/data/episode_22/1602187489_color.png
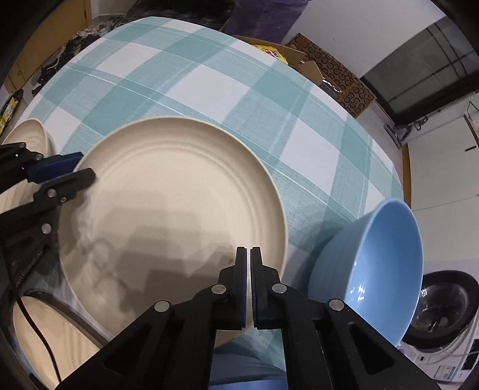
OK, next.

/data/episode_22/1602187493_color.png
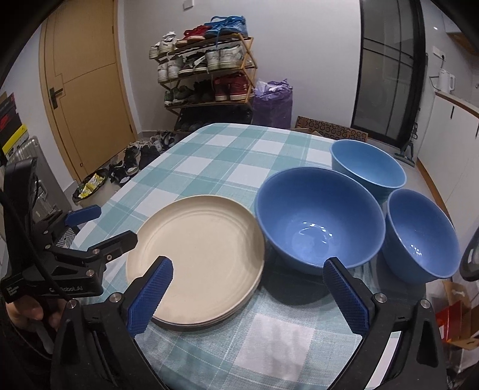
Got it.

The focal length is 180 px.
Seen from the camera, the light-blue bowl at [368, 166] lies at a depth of 35 cm.
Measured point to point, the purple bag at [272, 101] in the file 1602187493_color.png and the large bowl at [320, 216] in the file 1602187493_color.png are 76 cm apart.
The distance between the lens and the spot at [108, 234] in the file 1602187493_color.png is 29 cm.
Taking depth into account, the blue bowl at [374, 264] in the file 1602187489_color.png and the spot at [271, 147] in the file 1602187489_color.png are 17 cm apart.
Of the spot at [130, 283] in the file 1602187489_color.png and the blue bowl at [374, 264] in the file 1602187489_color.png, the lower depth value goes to the spot at [130, 283] in the file 1602187489_color.png.
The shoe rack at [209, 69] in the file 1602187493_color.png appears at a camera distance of 82 cm.
